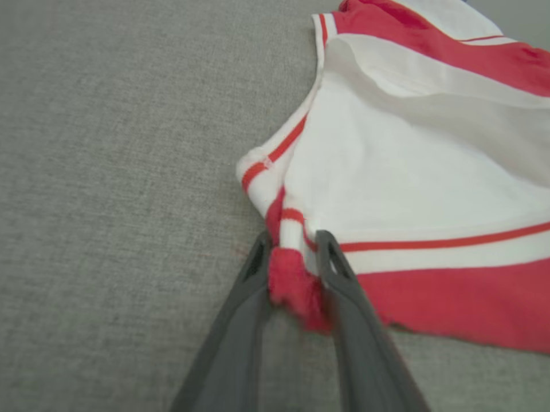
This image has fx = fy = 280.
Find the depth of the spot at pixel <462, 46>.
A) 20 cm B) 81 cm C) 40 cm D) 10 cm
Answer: A
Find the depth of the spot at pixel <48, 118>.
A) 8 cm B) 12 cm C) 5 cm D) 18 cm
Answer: B
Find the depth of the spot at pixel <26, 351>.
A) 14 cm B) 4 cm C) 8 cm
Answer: C
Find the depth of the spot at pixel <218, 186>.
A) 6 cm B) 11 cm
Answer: B
